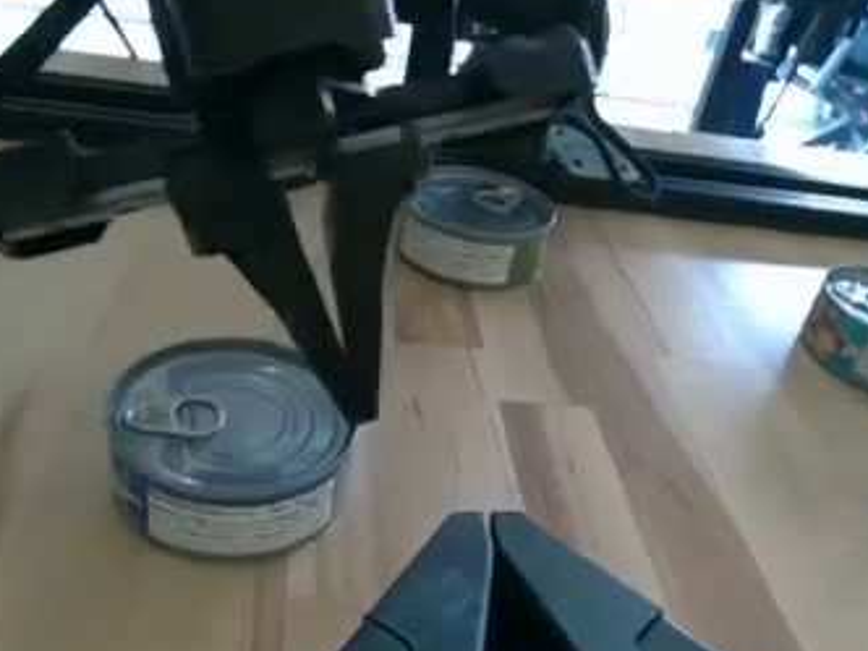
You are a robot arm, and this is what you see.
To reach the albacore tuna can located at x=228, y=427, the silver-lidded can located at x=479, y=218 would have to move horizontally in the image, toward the left.
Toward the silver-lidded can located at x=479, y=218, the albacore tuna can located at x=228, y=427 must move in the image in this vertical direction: up.
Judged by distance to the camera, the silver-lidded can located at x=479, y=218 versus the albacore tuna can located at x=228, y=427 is farther.
